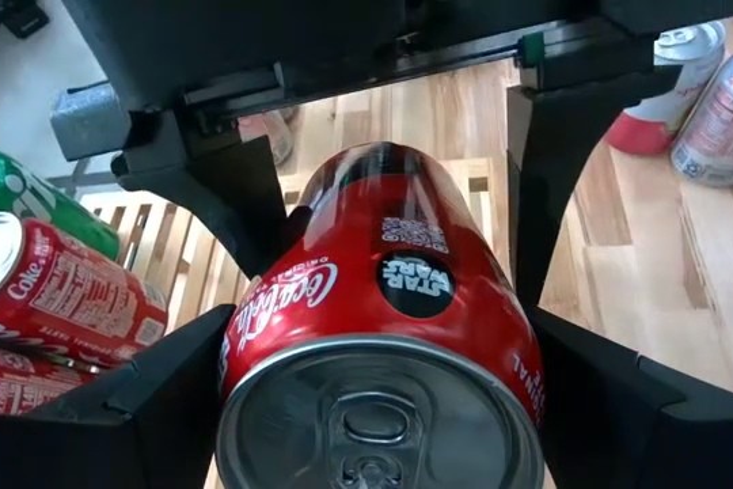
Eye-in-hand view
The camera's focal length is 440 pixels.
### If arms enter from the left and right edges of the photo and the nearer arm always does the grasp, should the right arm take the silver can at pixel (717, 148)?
yes

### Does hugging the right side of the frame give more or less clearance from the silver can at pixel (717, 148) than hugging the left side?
less

